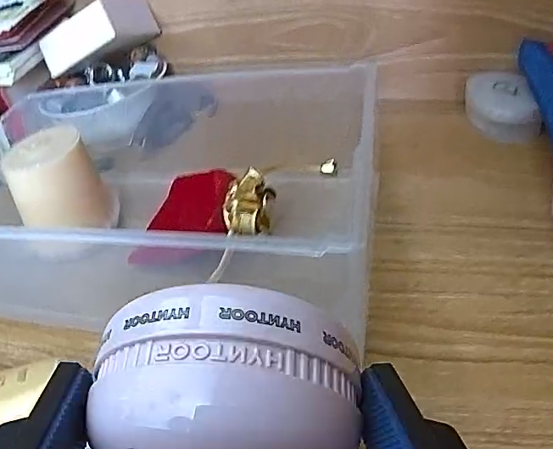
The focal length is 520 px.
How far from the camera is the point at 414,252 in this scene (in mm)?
286

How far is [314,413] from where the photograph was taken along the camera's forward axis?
0.302 ft

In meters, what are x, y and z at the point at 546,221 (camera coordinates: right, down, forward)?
(0.166, -0.003, 0.291)

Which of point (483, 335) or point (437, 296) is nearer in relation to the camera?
point (483, 335)

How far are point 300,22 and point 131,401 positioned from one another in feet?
1.206

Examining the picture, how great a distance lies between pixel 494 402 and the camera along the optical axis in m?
0.207

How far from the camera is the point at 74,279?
232 mm

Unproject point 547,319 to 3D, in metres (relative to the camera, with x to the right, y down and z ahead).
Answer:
(0.138, 0.046, 0.237)

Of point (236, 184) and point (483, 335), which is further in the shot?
point (236, 184)

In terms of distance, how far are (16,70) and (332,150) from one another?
0.814 ft

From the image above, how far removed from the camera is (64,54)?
0.373 m

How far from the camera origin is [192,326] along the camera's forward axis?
0.097 m

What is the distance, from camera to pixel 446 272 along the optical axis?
0.271m

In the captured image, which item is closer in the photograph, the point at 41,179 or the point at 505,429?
the point at 505,429

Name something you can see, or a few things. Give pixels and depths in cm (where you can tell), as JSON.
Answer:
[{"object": "cream candle", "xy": [57, 182], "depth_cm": 28.4}, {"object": "red pouch", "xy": [188, 212], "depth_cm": 30.7}, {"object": "clear plastic bin", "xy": [146, 267]}]

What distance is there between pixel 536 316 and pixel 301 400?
0.642 feet

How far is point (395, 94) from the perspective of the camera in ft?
1.381

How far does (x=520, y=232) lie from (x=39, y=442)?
0.923ft
